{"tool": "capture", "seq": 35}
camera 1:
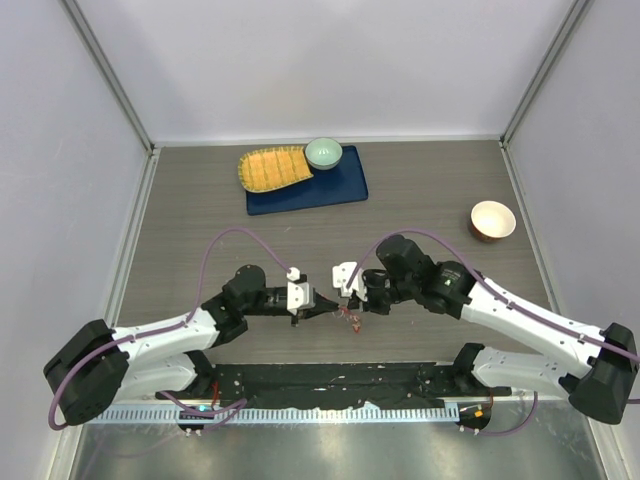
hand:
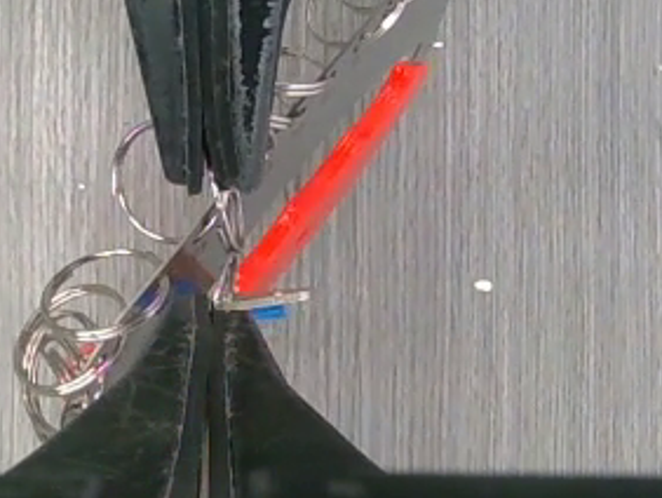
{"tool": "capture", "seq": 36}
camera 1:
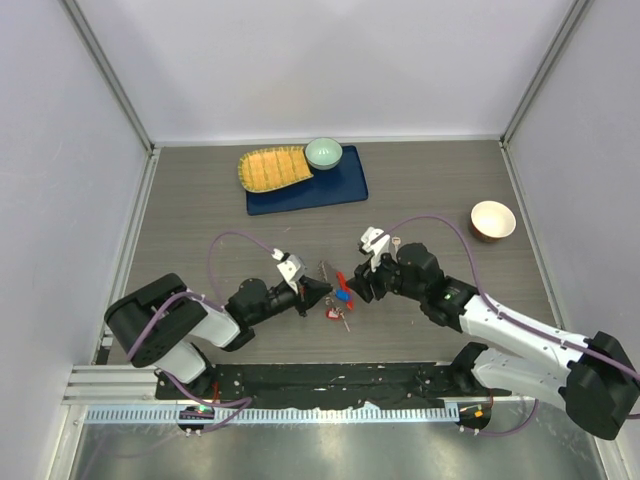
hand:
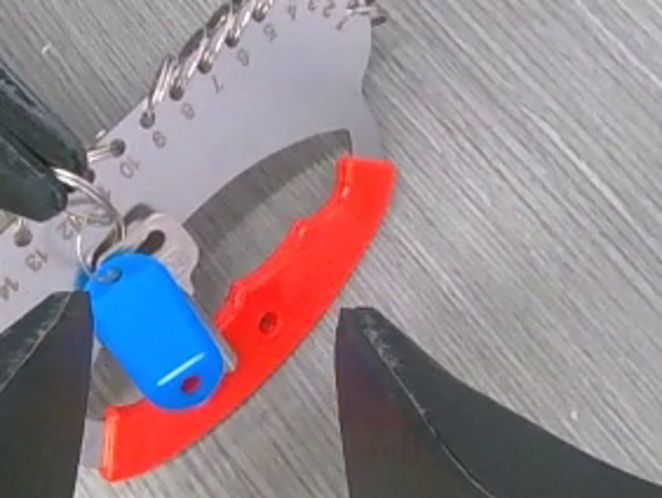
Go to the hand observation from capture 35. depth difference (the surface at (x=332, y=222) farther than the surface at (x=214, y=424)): 8 inches
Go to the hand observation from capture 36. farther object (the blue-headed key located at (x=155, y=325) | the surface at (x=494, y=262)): The surface at (x=494, y=262)
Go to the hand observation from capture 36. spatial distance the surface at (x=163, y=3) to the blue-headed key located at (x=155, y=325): 5 inches
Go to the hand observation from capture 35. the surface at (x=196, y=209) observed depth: 11 inches
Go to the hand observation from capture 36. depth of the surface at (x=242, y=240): 11 inches
